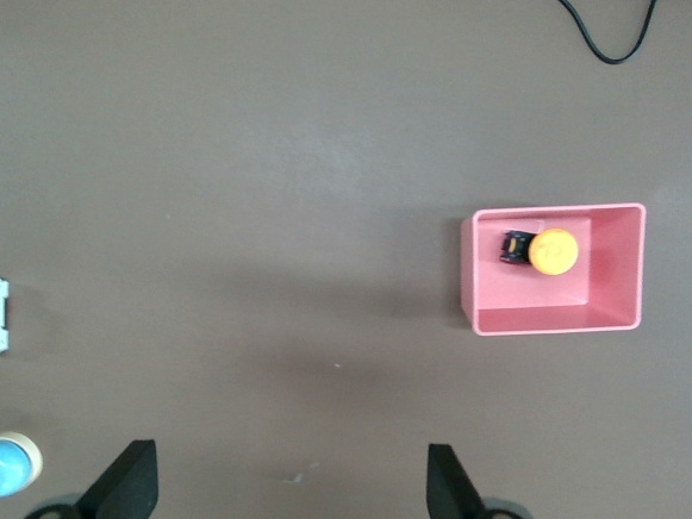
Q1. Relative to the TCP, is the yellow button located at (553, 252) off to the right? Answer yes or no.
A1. yes

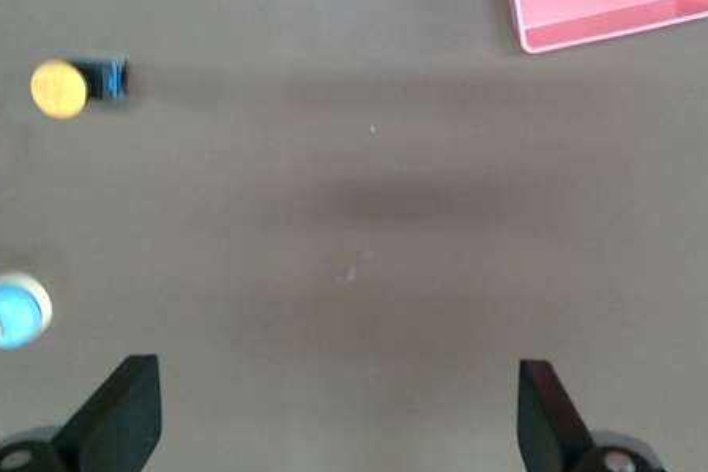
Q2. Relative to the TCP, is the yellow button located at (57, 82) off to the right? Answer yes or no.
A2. no

